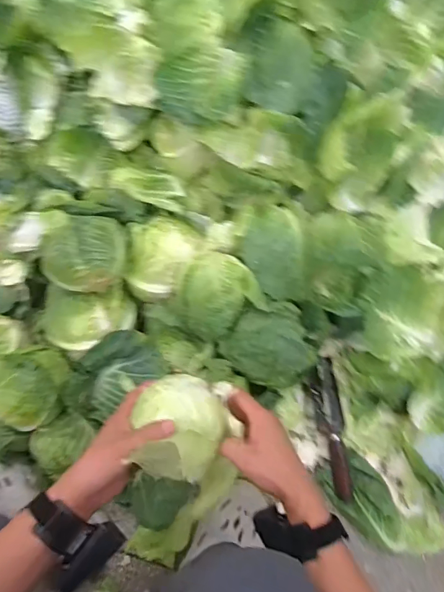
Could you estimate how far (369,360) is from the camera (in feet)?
2.448

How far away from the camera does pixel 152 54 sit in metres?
0.655

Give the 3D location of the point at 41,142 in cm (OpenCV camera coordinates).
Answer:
(-33.9, -28.8, 78.8)

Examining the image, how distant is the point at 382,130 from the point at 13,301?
75.7cm

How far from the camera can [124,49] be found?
673 millimetres

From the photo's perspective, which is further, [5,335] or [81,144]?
[81,144]

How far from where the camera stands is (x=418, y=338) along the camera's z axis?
2.456 feet

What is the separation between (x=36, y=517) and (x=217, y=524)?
33.6 centimetres

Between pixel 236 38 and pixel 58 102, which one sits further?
pixel 58 102

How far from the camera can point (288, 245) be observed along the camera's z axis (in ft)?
2.331

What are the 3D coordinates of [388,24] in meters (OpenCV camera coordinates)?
(0.310, -0.505, 0.781)

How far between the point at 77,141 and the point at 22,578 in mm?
672

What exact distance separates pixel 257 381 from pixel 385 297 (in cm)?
29.7

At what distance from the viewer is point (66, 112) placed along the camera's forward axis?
0.794 meters

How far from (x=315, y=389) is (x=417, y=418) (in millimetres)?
176

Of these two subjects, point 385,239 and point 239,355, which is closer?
point 239,355

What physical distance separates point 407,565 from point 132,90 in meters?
0.916

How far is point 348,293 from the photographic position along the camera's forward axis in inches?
29.83

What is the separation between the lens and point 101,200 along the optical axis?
0.774 m

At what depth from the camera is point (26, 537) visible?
15.37 inches

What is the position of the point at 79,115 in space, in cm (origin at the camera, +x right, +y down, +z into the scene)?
(-26.7, -33.9, 78.9)
